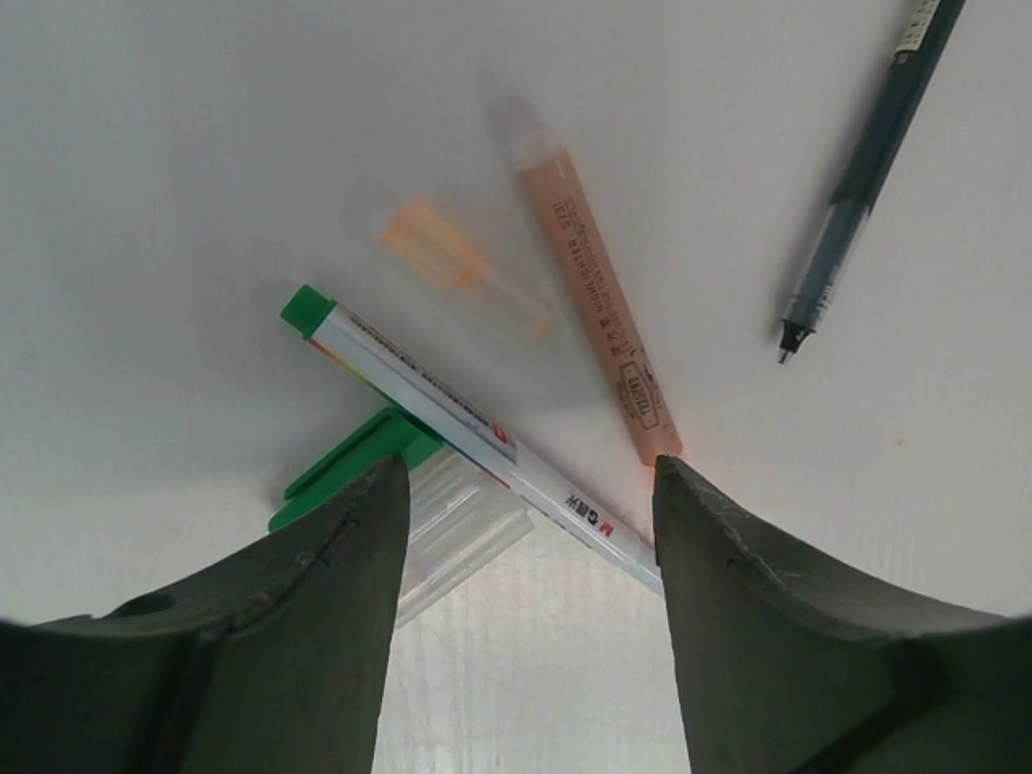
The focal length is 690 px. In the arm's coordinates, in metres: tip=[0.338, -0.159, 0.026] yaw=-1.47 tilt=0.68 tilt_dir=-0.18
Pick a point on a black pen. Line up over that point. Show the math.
Black pen: pixel (924, 36)
Spot straight below the gripper: (520, 455)
Offset right in the image: about 0.096 m
Offset up in the image: about 0.094 m
Image right, in the arm's axes = (cos(yaw), sin(yaw)) = (cos(-1.47), sin(-1.47)) = (0.101, -0.995)
Image up, in the arm's axes = (-sin(yaw), cos(yaw)) = (0.995, 0.101)
Move = offset right * image right + offset up * image up = 0.096 * (0.101, -0.995) + 0.094 * (0.995, 0.101) = (0.103, -0.086) m
New position = tip + move = (0.338, -0.159) + (0.103, -0.086) = (0.441, -0.245) m
Distance to move = sqrt(0.103^2 + (-0.086)^2) = 0.134 m
Lined up before moving (within 0.02 m)? 0.134 >= 0.02, so no
